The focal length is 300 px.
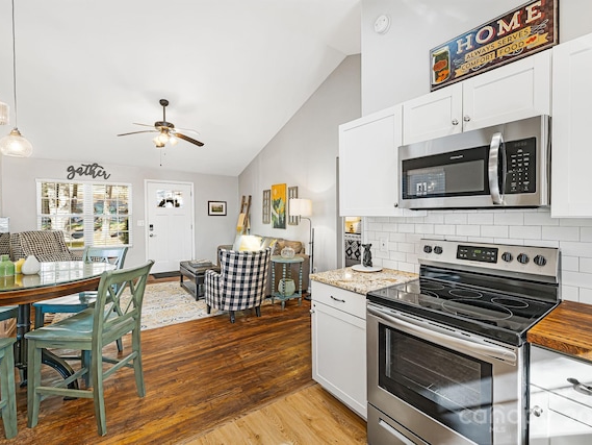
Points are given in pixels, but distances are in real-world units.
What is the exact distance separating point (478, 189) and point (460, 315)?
0.65 m

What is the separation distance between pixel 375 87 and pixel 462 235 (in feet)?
4.63

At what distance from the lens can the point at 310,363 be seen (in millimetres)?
2682

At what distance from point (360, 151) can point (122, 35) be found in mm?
3141

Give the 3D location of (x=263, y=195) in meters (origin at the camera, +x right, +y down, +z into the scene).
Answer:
(-0.69, -0.59, 6.56)

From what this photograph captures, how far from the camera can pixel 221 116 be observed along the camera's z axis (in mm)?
5185

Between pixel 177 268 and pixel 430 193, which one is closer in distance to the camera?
pixel 430 193

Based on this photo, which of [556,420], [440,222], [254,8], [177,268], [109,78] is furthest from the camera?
[177,268]

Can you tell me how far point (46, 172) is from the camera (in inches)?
226

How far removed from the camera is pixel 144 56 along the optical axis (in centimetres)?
375

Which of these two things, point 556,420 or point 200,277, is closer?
point 556,420

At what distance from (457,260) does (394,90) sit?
138cm

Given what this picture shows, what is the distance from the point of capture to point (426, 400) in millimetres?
1380

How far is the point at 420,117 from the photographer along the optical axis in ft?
5.82

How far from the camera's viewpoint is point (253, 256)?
143 inches

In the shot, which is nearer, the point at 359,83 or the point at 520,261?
the point at 520,261

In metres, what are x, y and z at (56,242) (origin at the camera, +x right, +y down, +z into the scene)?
(-3.78, 0.31, 4.93)

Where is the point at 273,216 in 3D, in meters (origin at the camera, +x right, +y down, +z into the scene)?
(-0.46, -0.13, 6.16)

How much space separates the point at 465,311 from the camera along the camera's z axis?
4.33ft

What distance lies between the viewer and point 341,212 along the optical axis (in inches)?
92.8

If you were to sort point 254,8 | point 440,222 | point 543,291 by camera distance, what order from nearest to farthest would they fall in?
point 543,291 → point 440,222 → point 254,8

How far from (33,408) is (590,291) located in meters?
3.20

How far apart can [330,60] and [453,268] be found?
369cm
